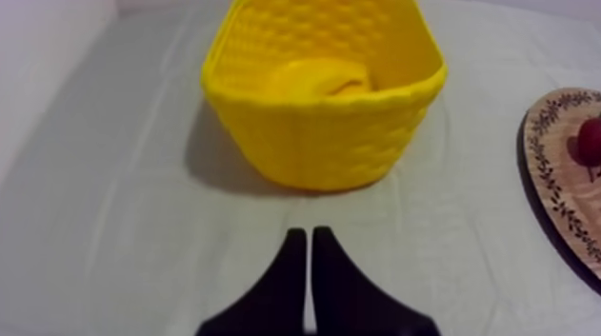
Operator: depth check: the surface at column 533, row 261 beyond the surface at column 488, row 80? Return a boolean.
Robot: False
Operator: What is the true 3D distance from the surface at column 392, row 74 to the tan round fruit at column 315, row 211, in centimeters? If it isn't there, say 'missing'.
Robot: missing
